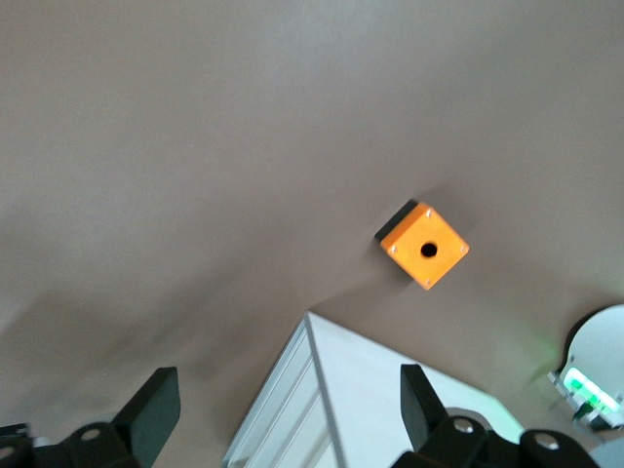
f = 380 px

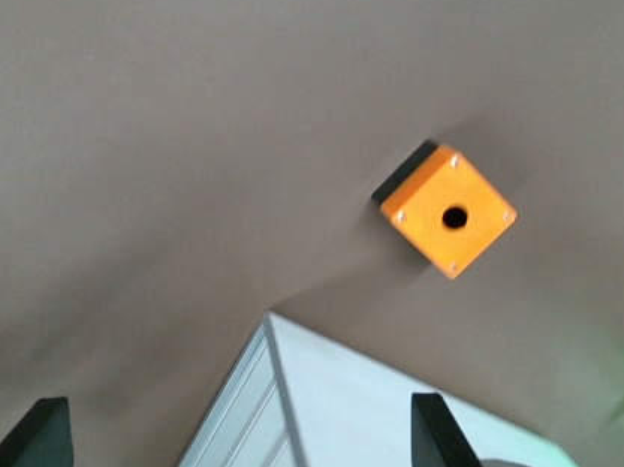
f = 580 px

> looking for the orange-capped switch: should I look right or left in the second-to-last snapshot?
Right.
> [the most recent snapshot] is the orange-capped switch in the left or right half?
Right.
